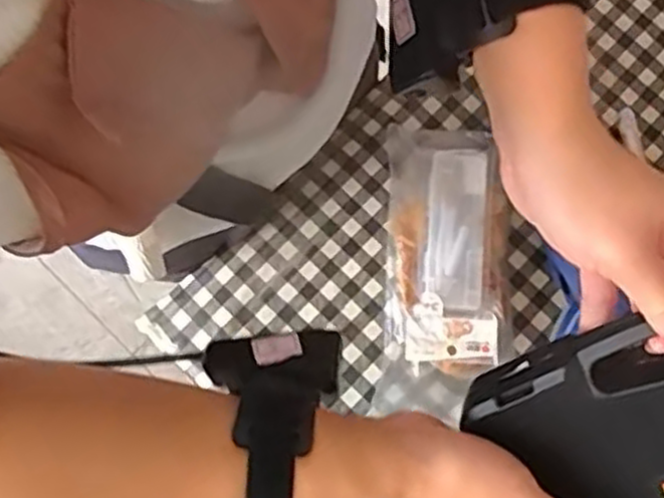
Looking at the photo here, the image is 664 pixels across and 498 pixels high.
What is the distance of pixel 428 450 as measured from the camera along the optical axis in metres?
0.354

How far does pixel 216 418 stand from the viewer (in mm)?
348

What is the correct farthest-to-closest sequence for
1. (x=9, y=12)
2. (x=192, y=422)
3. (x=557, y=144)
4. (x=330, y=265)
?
(x=330, y=265)
(x=192, y=422)
(x=557, y=144)
(x=9, y=12)

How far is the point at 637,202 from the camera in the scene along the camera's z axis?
0.303 meters

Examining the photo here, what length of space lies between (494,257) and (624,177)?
0.985 ft

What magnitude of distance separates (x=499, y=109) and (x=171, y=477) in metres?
0.207

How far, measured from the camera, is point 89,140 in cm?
27.6

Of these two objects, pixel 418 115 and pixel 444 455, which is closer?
pixel 444 455

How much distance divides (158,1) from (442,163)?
0.384 metres

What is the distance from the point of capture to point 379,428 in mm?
360

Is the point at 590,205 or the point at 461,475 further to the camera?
the point at 461,475

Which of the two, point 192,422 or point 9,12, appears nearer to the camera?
point 9,12

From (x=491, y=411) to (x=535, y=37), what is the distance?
17.6cm

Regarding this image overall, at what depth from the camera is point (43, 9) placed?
0.234 metres

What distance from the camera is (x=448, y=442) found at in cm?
35.8

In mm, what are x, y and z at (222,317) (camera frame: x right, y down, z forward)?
(-88, 55, 627)

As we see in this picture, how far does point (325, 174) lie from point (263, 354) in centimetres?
28.1

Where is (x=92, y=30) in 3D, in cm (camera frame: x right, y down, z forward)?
(-7.5, -6.9, 24.3)

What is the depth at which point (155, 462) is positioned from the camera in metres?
0.327

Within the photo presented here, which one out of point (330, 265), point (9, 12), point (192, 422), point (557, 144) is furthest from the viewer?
point (330, 265)

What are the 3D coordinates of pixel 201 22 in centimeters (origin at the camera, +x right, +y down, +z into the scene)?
(-4.7, -8.3, 28.0)

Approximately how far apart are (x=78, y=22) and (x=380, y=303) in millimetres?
423

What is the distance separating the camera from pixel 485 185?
0.603 meters
